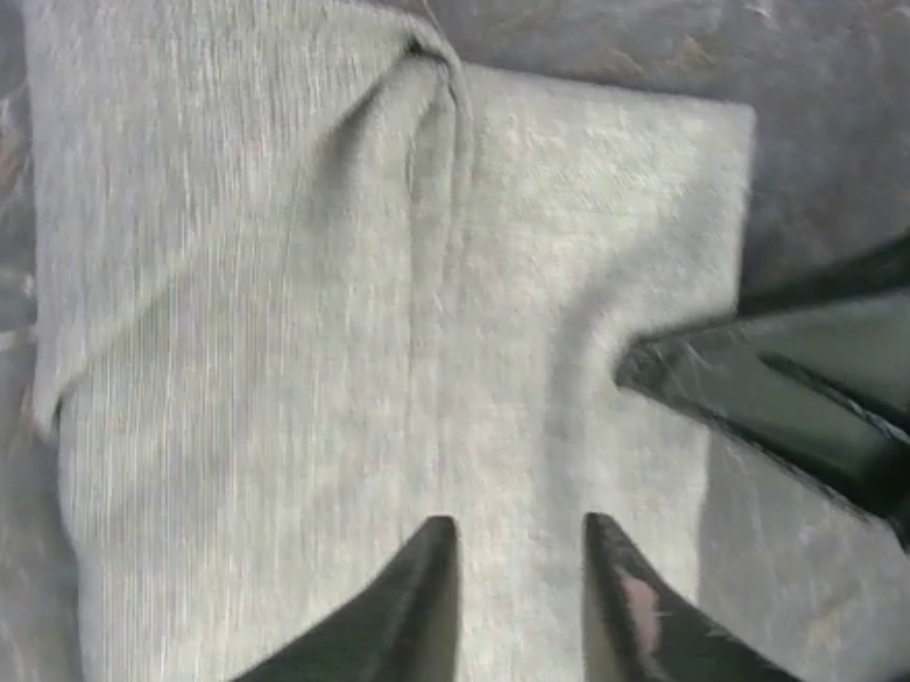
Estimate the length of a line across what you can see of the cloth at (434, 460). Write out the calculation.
Physical size ≈ 17.3 cm
Edges: (33, 406), (701, 497)
Size in the image = √((701 − 33)² + (497 − 406)²) = 674 px
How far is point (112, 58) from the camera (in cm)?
16.8
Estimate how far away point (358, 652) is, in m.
0.09
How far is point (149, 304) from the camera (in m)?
0.18
